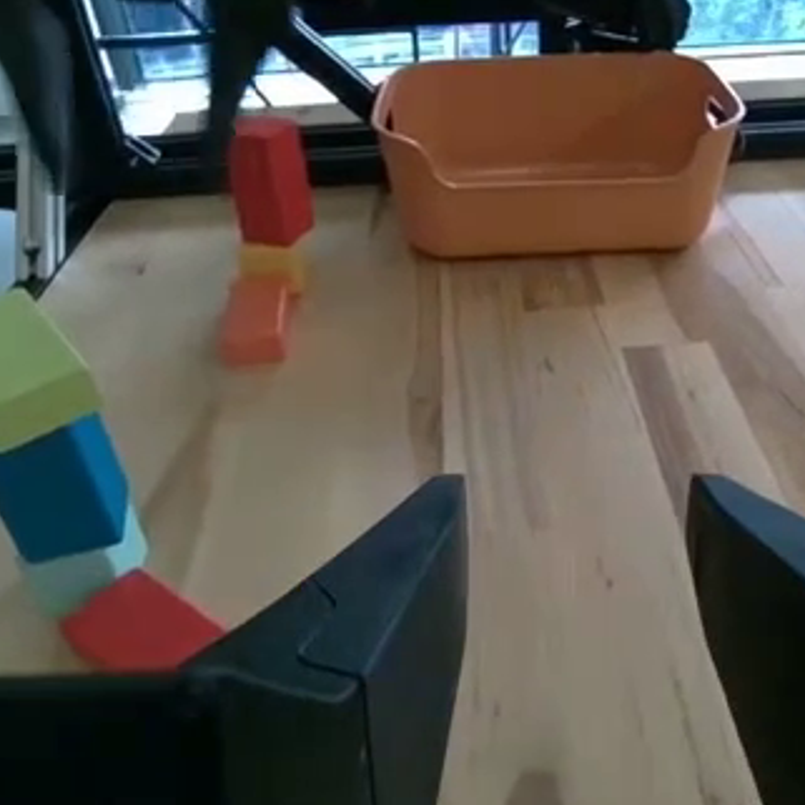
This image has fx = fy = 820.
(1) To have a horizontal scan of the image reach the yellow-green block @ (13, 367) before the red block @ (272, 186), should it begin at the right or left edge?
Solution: Left.
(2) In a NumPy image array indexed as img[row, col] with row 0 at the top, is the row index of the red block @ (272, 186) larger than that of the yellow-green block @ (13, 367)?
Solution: No.
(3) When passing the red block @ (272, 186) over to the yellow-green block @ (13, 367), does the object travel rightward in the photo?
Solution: No.
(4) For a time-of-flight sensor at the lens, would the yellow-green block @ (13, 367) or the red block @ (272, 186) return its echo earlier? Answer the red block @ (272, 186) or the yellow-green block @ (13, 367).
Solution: The yellow-green block.
